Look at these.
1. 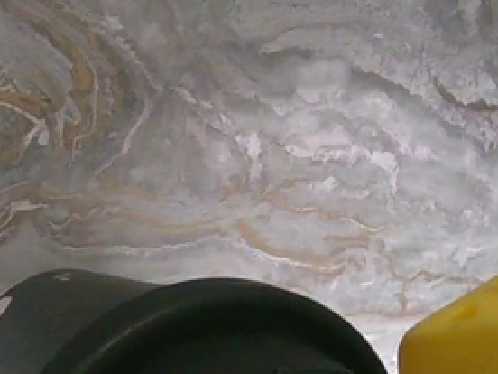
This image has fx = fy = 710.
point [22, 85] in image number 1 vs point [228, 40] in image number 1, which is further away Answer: Point [228, 40] in image number 1.
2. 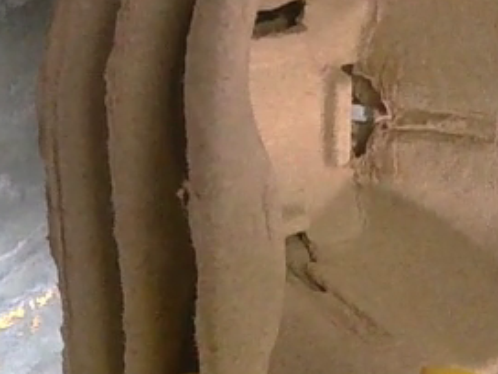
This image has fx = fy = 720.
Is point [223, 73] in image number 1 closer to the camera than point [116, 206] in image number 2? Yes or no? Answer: No.
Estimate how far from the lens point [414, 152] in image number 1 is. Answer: 29.8 centimetres.
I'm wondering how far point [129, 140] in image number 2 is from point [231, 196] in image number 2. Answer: 1.4 centimetres.
